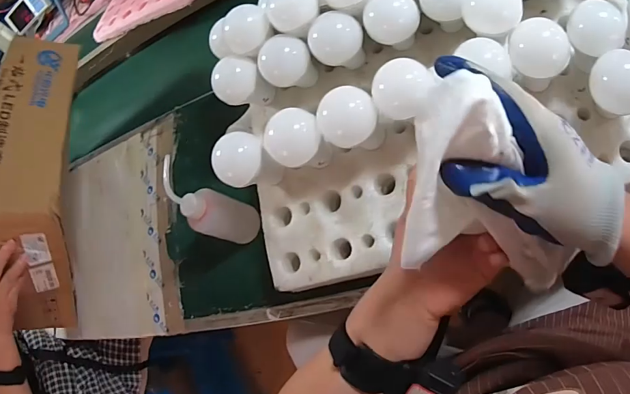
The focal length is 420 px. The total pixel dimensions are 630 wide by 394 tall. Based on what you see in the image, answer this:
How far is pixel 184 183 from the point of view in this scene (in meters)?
0.733

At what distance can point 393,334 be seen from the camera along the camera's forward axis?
0.312 m

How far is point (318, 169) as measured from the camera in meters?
0.527

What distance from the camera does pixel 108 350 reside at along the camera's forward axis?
0.887 m

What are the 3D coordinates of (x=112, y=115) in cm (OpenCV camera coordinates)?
(-52.6, -18.3, 97.6)

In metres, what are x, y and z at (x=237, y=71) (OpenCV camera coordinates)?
(-0.104, -0.158, 0.521)

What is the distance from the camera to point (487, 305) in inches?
33.97

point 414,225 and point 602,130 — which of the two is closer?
point 414,225

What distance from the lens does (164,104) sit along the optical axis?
0.945 metres

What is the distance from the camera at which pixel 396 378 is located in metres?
0.313

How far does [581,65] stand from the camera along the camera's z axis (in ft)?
1.323

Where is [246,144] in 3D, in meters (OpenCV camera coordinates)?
(-0.082, -0.060, 0.491)

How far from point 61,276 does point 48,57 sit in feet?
1.207

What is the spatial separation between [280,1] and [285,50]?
6.1 cm

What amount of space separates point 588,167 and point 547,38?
0.673ft

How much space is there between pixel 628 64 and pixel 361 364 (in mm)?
369

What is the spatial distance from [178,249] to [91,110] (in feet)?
1.849

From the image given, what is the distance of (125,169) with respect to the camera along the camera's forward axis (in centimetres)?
80.9

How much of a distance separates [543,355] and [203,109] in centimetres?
66.3
